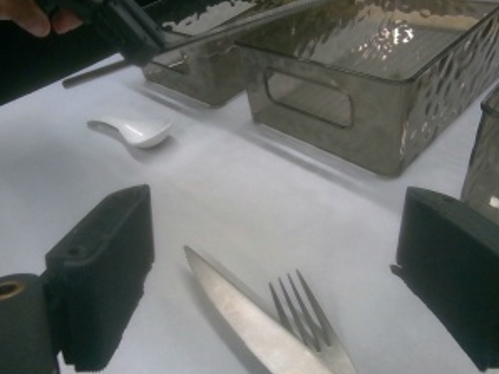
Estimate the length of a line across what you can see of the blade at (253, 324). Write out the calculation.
Real size ≈ 1.8 cm
Endpoints: (241, 338), (266, 312)
Size in the image = √((266 - 241)² + (338 - 312)²) = 36 px
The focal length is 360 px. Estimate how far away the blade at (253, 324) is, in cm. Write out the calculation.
Distance from the camera = focal length × real size / size in the image = 360 × 1.8 / 36 = 18.0 cm
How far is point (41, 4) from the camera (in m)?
0.210
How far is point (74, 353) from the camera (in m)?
0.067
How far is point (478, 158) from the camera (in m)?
0.190
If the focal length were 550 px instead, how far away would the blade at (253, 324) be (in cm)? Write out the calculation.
Distance from the camera = focal length × real size / size in the image = 550 × 1.8 / 36 = 27.5 cm
